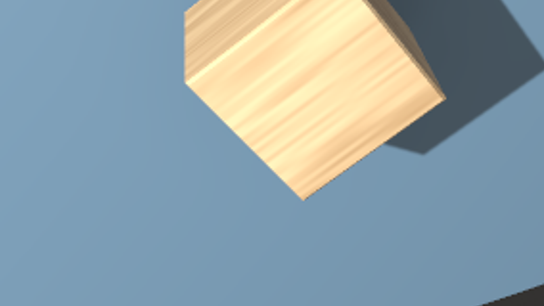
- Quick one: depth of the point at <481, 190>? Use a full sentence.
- Relative to the camera, the point at <481, 190> sits at a depth of 29.6cm.
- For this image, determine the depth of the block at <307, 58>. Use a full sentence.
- By my estimate, the block at <307, 58> is 21.4cm from the camera.
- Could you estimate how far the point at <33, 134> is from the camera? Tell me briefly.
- The point at <33, 134> sits 27.1cm from the camera.
